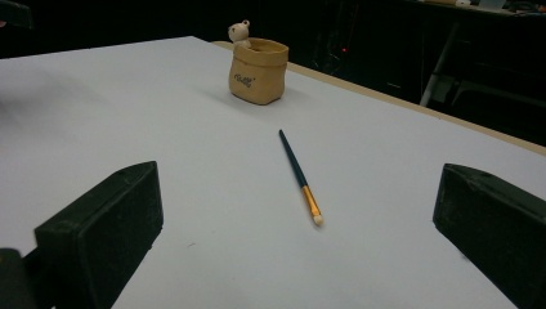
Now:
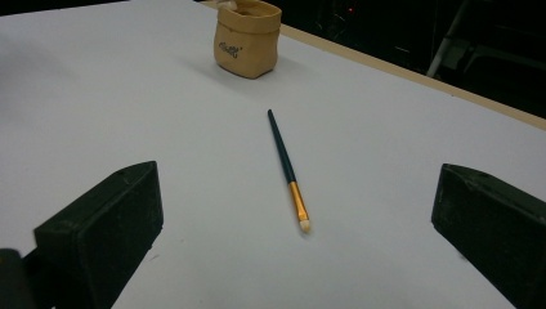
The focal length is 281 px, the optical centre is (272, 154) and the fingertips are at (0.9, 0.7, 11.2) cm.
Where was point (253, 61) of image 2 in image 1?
[264, 89]
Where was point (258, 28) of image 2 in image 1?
[269, 62]
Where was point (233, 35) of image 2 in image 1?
[247, 68]
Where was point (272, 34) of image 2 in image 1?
[281, 67]
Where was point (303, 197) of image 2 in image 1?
[315, 197]
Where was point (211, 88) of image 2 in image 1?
[228, 112]
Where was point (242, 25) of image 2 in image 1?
[255, 59]
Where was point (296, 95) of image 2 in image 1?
[303, 118]
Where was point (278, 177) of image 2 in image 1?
[291, 182]
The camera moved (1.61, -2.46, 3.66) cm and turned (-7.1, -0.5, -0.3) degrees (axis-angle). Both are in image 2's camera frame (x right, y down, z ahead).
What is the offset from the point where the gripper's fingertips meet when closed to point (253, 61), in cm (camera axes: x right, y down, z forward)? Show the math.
In image 1: (264, 89)
Lens distortion: small
With the camera's turn undone = (264, 89) rotated by (7.1, 0.5, 0.3) degrees = (267, 51)
Disparity in x = 267 − 253 = 14 px
Pixels from centre = 267 − 272 = -5 px
Depth = (focal length × move right − pixels from centre × move ahead) ÷ disparity = (281 × 1.61 − (-5) × 3.66) ÷ 14 = (452.41 − (-18.3)) ÷ 14 = 470.71 ÷ 14 = 33.6 cm
Right of the camera = (x − centre x) × depth ÷ focal length = (253 − 272) × 33.6 ÷ 281 = -2.3 cm
Down from the camera = (y − centre y) × depth ÷ focal length = (61 − 154) × 33.6 ÷ 281 = -11.1 cm
Offset = (right, down, depth) − fingertips = (-2.3, -11.1, 33.6) − (0.9, 0.7, 11.2) = (-3.2, -11.8, 22.4) cm
If I closed now, would that point be between the fingertips? no
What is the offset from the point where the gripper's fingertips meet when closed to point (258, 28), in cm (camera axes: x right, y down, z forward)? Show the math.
In image 1: (269, 62)
Lens distortion: small
With the camera's turn undone = (269, 62) rotated by (7.1, 0.5, 0.3) degrees = (272, 22)
Disparity in x = 272 − 258 = 14 px
Pixels from centre = 272 − 272 = 0 px
Depth = (focal length × move right − pixels from centre × move ahead) ÷ disparity = (281 × 1.61 − 0 × 3.66) ÷ 14 = (452.41 − 0) ÷ 14 = 452.41 ÷ 14 = 32.3 cm
Right of the camera = (x − centre x) × depth ÷ focal length = (258 − 272) × 32.3 ÷ 281 = -1.6 cm
Down from the camera = (y − centre y) × depth ÷ focal length = (28 − 154) × 32.3 ÷ 281 = -14.5 cm
Offset = (right, down, depth) − fingertips = (-1.6, -14.5, 32.3) − (0.9, 0.7, 11.2) = (-2.5, -15.2, 21.1) cm
If I closed now, would that point be between the fingertips? no
